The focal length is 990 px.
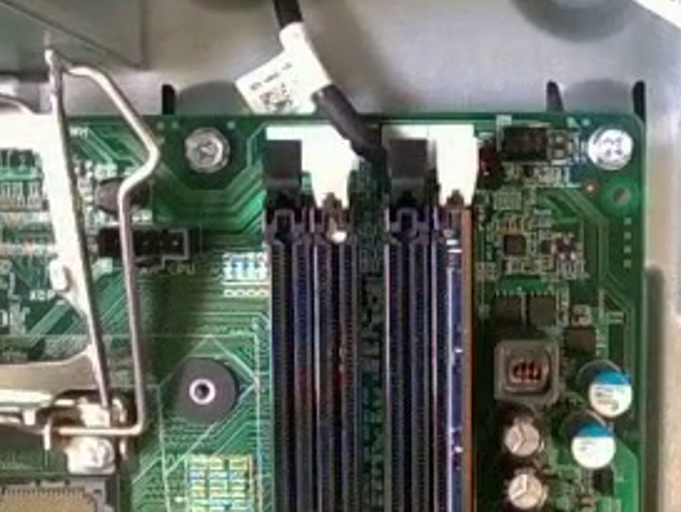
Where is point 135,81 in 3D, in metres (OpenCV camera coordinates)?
(-0.038, -0.033, 0.187)

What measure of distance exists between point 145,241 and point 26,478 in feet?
0.162

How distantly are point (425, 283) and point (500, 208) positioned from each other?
0.023 metres

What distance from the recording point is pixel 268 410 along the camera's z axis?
0.585ft

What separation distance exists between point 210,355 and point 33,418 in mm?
33

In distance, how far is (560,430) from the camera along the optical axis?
0.174 metres

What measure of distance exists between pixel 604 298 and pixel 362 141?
52 millimetres

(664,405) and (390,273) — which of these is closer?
(390,273)

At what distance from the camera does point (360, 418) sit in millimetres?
168

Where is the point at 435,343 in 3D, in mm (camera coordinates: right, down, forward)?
(16, 15, 163)

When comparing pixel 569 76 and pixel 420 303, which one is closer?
pixel 420 303

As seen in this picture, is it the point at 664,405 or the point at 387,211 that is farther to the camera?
the point at 664,405

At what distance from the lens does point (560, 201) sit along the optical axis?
0.176 meters

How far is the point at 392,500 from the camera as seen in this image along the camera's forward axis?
0.167 metres

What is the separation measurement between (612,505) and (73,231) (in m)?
0.107

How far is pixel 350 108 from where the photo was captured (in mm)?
173

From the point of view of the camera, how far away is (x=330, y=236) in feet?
0.551

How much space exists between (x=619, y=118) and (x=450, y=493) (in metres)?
0.072

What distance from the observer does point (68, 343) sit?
0.180m

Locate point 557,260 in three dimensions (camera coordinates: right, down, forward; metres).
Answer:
(0.039, 0.001, 0.176)

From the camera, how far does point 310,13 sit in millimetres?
183
